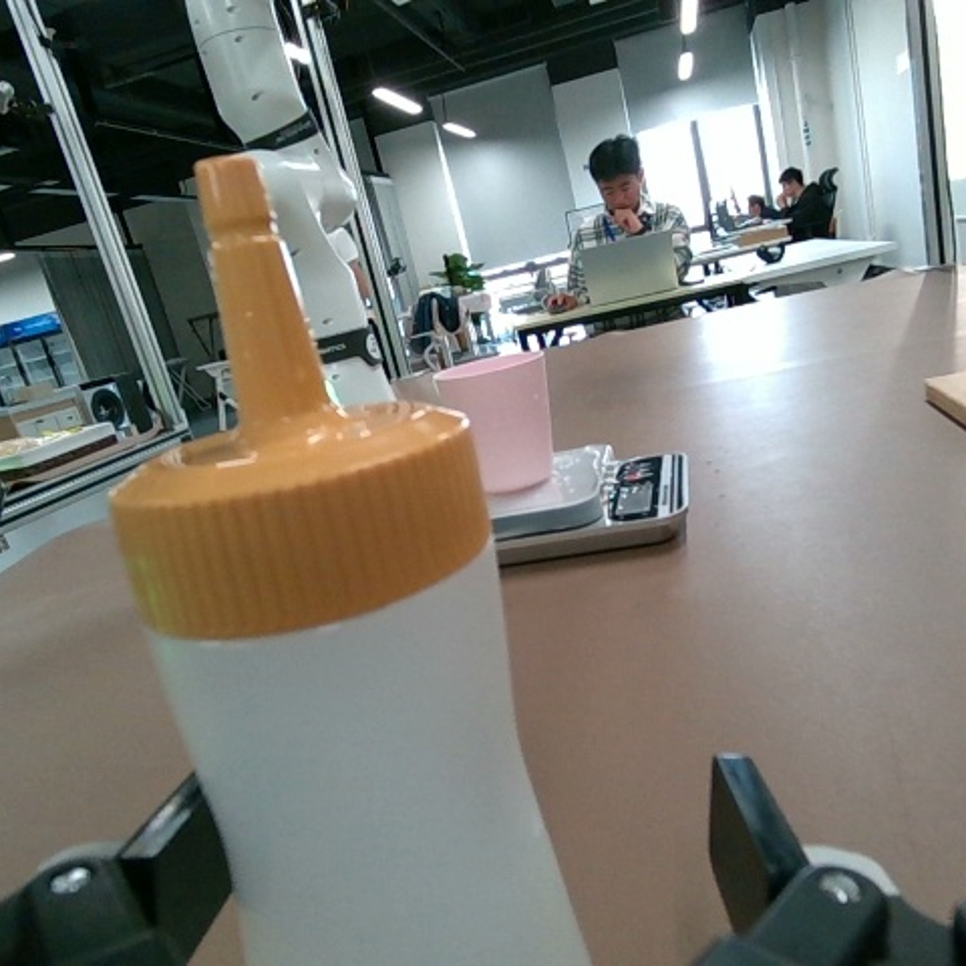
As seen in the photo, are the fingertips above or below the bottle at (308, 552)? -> Below
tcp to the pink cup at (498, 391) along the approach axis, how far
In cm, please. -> 33.6 centimetres
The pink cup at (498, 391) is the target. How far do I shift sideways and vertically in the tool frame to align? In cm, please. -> Left by 1.3 centimetres; up by 8.1 centimetres
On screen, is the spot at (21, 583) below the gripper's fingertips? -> No
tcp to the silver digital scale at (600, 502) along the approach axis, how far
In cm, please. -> 32.9 centimetres
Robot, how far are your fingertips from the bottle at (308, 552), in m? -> 0.086 metres
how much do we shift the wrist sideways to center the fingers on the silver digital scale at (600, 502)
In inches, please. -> Right by 2.0 inches
